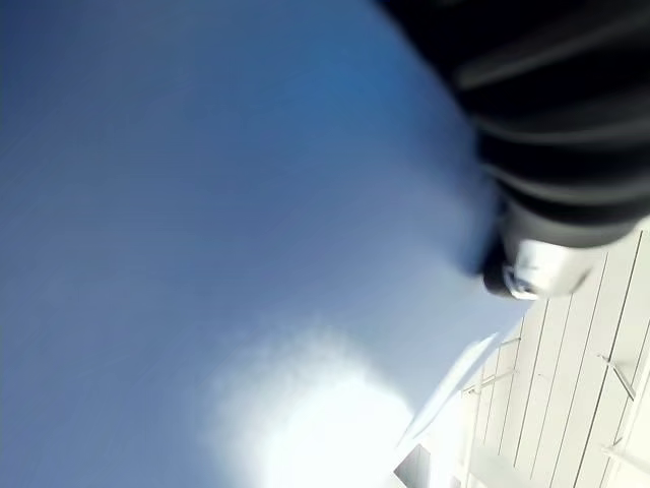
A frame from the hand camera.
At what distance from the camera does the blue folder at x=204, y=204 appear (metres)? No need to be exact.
0.04 metres
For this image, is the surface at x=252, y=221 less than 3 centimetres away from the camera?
no
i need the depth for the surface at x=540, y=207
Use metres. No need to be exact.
0.05 metres
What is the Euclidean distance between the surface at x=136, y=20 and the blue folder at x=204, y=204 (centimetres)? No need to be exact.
2 centimetres
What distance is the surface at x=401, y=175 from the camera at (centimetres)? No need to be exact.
5 centimetres
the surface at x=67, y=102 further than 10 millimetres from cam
yes
